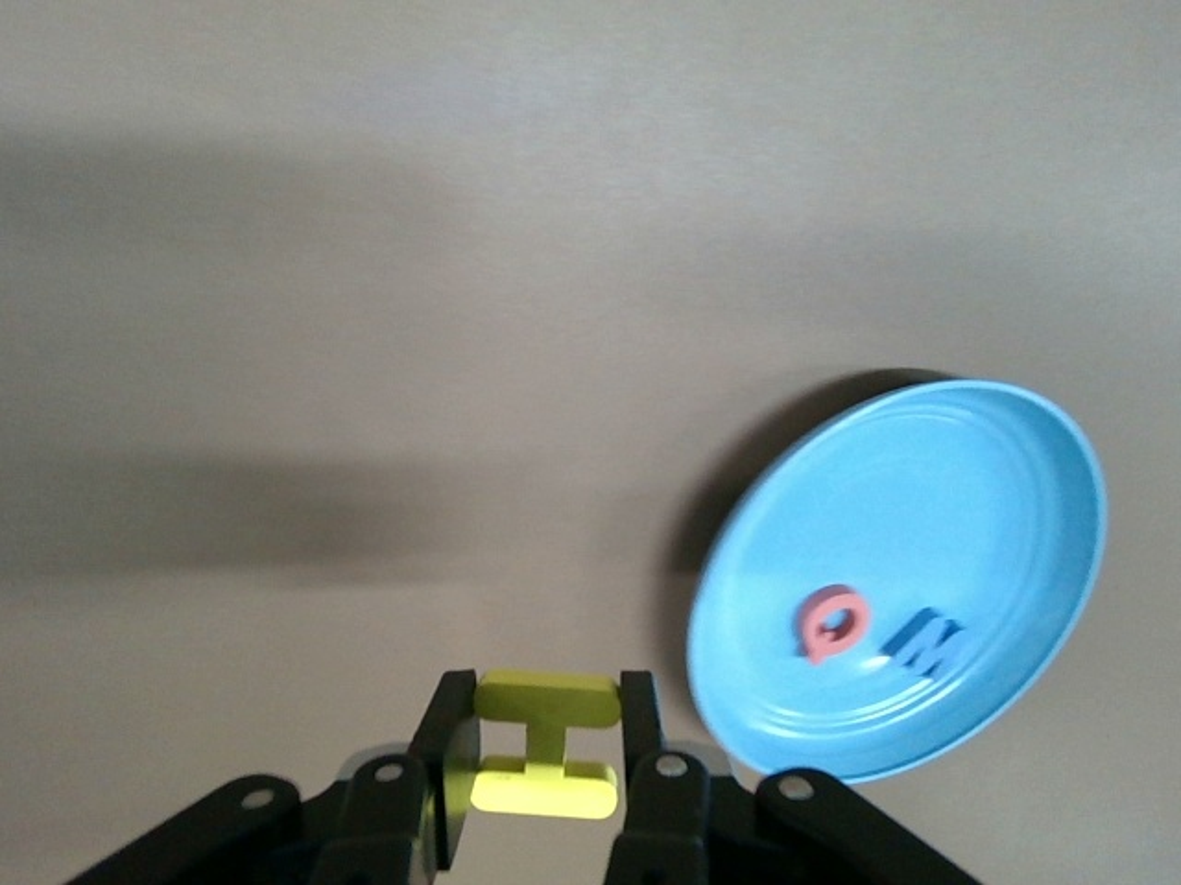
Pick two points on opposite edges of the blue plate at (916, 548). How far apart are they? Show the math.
Physical size ≈ 19.5 cm
Edges: (705, 719), (1087, 442)
Size in the image = √((1087 - 705)² + (719 - 442)²) = 472 px
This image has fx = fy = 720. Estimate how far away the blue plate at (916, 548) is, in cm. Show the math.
Depth = focal length · physical size / size in the image = 720 · 19.5 / 472 = 29.7 cm
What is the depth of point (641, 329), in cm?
25.3
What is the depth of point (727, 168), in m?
0.24
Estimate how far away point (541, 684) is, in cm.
14.7
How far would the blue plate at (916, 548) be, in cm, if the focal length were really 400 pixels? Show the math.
Depth = focal length · physical size / size in the image = 400 · 19.5 / 472 = 16.5 cm
